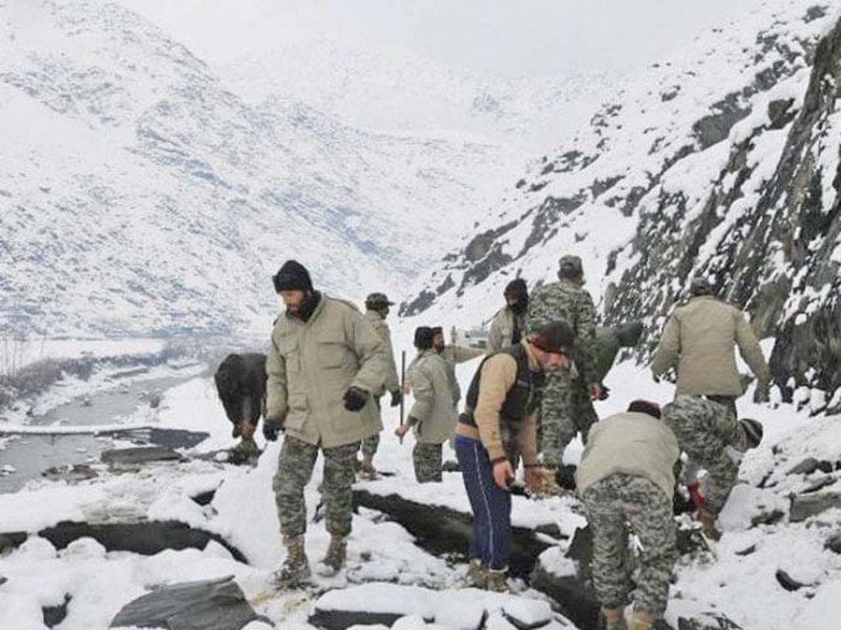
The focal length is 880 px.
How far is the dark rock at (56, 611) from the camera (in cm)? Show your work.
Edge pixels: (42, 614), (71, 599)
Physical span ≈ 25.0 cm
Span in pixels = √((71 − 42)² + (614 − 599)²) = 33 px
Depth = focal length × physical span ÷ span in pixels = 880 × 25.0 ÷ 33 = 666.7 cm
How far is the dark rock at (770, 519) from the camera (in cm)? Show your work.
Edge pixels: (751, 520), (785, 515)
Physical span ≈ 27.0 cm
Span in pixels = √((785 − 751)² + (520 − 515)²) = 34 px
Depth = focal length × physical span ÷ span in pixels = 880 × 27.0 ÷ 34 = 698.8 cm
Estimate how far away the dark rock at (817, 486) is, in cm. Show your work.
Edge pixels: (799, 492), (840, 487)
Physical span ≈ 34.8 cm
Span in pixels = √((840 − 799)² + (492 − 487)²) = 41 px
Depth = focal length × physical span ÷ span in pixels = 880 × 34.8 ÷ 41 = 746.9 cm
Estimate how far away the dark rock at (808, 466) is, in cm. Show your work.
Edge pixels: (790, 468), (833, 468)
Physical span ≈ 37.6 cm
Span in pixels = 833 − 790 = 43 px
Depth = focal length × physical span ÷ span in pixels = 880 × 37.6 ÷ 43 = 769.5 cm
